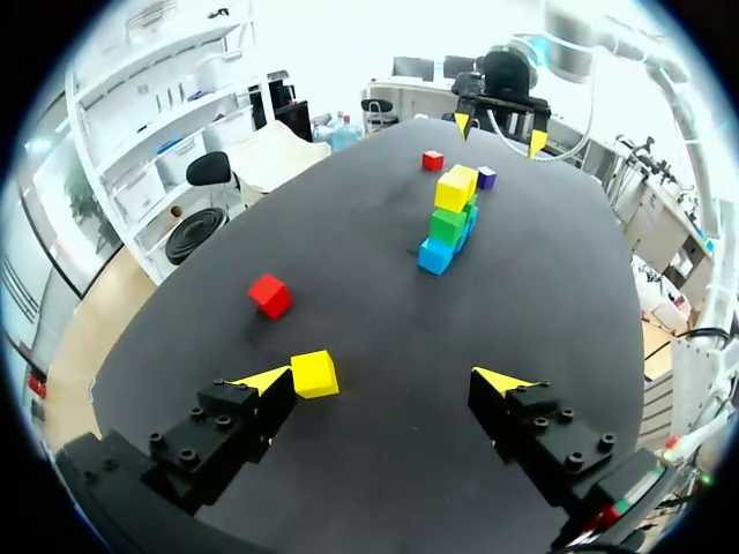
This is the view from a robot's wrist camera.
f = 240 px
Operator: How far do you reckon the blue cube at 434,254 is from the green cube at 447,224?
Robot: 3.5 centimetres
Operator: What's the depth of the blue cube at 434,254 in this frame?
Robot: 25.1 centimetres
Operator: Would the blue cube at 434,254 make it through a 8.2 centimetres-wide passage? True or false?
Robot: true
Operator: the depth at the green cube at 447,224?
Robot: 23.7 centimetres
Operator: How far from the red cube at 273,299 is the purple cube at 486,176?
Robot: 38.5 centimetres
